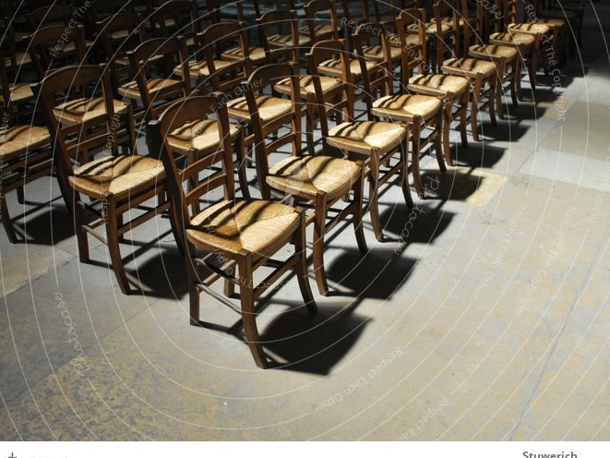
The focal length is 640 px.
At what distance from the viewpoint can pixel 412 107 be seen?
409 centimetres

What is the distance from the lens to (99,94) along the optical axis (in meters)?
5.31

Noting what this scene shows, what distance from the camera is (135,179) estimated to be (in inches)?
125

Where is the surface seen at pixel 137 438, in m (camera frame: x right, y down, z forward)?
(-0.61, 0.75, 2.32)

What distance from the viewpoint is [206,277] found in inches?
133

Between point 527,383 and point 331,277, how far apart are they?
3.58ft

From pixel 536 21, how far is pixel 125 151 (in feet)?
14.3

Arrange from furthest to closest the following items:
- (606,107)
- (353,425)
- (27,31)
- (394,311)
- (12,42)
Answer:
1. (27,31)
2. (606,107)
3. (12,42)
4. (394,311)
5. (353,425)

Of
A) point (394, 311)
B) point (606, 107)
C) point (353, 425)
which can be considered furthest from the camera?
point (606, 107)

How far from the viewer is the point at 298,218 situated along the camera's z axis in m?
2.78

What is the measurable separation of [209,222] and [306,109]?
1917 mm

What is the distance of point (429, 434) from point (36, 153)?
2.76 m

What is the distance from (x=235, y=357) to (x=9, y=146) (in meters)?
1.93

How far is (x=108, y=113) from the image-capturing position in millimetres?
3576

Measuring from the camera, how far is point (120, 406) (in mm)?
2469

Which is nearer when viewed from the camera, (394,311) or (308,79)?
(394,311)

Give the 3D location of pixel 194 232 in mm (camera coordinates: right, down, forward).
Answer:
(-471, 14, 2717)

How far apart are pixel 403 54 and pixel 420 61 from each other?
2.14 feet

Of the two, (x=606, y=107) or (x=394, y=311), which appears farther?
(x=606, y=107)

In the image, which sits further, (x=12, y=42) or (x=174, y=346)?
(x=12, y=42)

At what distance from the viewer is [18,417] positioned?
2.41 meters

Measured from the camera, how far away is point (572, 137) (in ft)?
16.4

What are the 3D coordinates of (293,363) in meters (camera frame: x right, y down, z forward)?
(-0.05, 0.56, 2.69)
